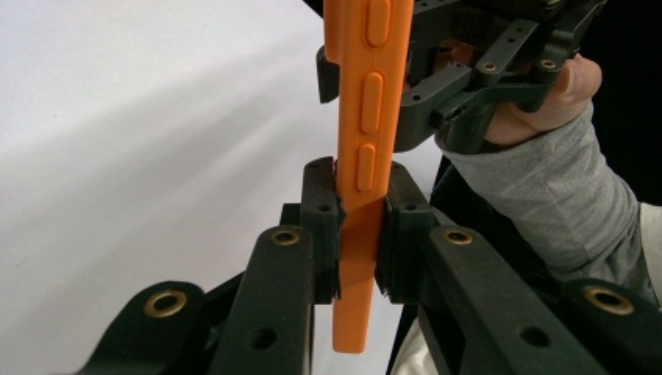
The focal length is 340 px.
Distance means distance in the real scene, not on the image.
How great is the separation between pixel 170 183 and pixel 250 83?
0.463 feet

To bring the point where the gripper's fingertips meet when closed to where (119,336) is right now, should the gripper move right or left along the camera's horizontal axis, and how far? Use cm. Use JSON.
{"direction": "left", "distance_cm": 4.2}

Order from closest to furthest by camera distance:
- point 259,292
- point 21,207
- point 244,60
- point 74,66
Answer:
point 259,292 < point 21,207 < point 74,66 < point 244,60

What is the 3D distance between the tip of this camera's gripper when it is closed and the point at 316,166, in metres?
0.017

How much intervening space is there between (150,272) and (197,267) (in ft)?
0.080

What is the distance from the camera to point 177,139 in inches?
9.23

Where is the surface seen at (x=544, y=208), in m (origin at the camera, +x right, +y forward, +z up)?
(0.188, 0.297, -0.018)

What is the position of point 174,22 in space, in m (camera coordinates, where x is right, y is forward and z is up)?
(-0.140, 0.301, 0.147)

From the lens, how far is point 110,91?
224 mm

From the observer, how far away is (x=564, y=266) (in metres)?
0.349

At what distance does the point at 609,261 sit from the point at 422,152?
0.742 feet

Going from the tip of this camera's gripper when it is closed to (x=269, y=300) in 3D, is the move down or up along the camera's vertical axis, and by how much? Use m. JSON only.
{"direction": "down", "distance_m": 0.017}

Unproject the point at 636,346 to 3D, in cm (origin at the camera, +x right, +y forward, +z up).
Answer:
(4.4, 4.9, -2.3)

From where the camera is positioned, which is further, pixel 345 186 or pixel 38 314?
pixel 38 314

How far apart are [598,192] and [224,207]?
12.28 inches

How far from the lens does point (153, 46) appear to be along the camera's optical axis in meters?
0.270

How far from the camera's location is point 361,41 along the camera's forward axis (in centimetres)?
7.1

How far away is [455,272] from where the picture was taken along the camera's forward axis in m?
0.063

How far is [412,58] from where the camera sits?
18.6 centimetres

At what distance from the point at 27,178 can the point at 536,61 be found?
24.2 centimetres

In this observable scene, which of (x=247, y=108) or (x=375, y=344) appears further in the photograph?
(x=247, y=108)

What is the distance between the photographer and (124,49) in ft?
0.823

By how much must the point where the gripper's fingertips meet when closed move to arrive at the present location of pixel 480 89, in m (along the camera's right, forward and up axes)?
(0.048, 0.020, 0.040)

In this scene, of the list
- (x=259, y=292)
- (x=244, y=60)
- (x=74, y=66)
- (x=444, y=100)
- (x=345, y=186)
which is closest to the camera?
(x=259, y=292)

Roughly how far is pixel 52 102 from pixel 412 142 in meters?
0.209

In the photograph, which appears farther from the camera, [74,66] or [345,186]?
[74,66]

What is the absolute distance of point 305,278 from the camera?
0.063 metres
